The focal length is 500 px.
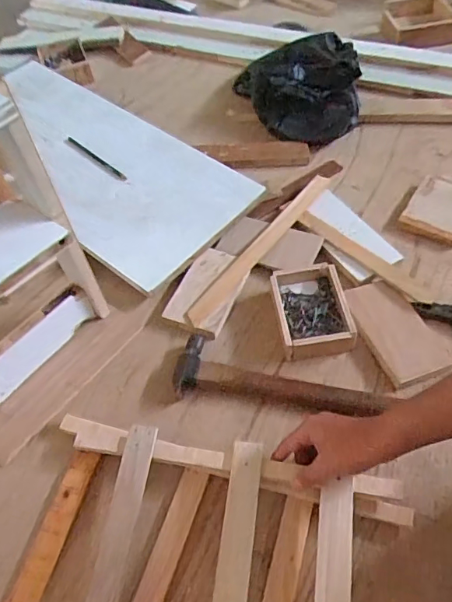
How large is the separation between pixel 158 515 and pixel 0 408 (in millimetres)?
270

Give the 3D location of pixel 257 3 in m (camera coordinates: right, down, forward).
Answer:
(0.088, -0.823, 1.395)

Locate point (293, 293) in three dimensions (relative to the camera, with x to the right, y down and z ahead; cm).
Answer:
(9.8, -1.1, 72.6)

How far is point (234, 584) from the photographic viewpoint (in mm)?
512

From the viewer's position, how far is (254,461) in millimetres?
563

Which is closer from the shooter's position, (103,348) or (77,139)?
(103,348)

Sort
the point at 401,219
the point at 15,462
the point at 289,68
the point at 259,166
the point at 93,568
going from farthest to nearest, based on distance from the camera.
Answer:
the point at 289,68 → the point at 259,166 → the point at 401,219 → the point at 15,462 → the point at 93,568

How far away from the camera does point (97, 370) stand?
2.304 feet

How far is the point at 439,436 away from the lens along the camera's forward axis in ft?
1.556

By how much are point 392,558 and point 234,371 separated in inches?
11.04

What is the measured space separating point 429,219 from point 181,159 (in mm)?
434

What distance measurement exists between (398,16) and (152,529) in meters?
1.210

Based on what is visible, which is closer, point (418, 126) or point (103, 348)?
point (103, 348)

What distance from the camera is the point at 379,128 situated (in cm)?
96.2

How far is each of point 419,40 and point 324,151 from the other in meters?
0.435

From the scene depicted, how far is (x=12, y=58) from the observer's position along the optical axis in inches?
50.46

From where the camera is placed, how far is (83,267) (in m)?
0.669

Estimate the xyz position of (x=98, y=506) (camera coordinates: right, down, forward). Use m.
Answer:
(-0.151, 0.244, 0.591)

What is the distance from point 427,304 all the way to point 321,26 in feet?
3.190

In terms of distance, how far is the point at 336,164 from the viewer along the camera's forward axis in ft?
3.005

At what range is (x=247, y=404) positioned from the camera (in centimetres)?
65.7

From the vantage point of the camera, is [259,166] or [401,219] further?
[259,166]

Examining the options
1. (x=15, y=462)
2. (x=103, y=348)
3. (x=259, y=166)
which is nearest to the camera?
(x=15, y=462)
